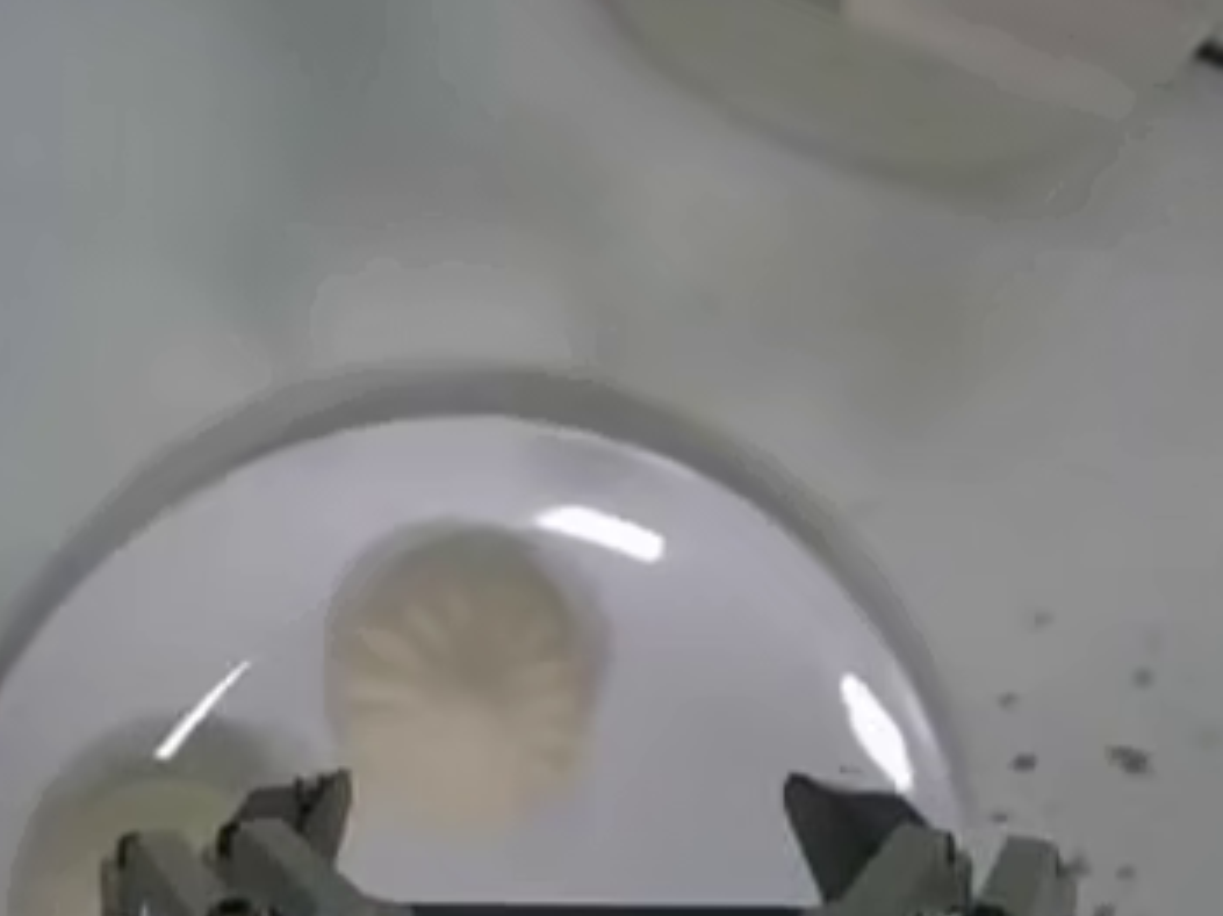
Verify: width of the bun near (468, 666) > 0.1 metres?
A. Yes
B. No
B
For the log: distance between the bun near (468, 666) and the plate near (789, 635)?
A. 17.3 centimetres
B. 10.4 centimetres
B
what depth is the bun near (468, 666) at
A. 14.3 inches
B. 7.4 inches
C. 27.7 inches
A
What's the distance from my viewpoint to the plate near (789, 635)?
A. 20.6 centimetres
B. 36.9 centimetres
B
